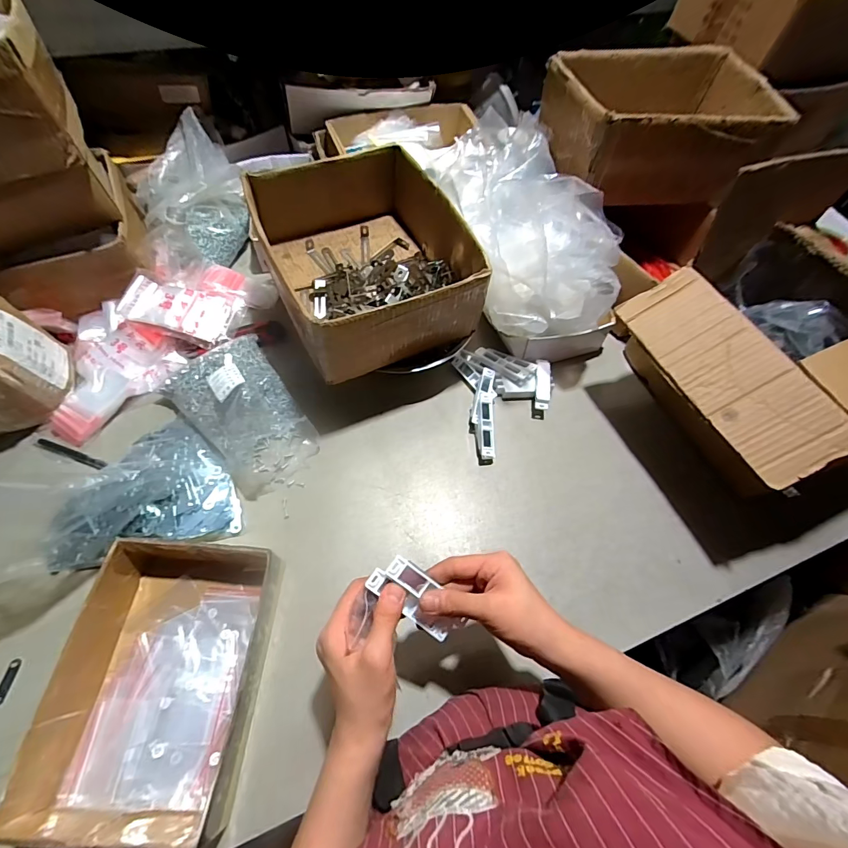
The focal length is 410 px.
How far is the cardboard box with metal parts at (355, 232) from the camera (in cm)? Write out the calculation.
Endpoints: (336, 157), (408, 358)
Real size ≈ 31.2 cm
Apparent size = √((408 − 336)² + (358 − 157)²) = 214 px
Depth = focal length × real size / apparent size = 410 × 31.2 / 214 = 59.8 cm
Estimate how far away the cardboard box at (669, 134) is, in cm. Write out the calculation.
Endpoints: (541, 123), (798, 113)
Real size ≈ 42.3 cm
Apparent size = √((798 − 541)² + (123 − 113)²) = 257 px
Depth = focal length × real size / apparent size = 410 × 42.3 / 257 = 67.5 cm
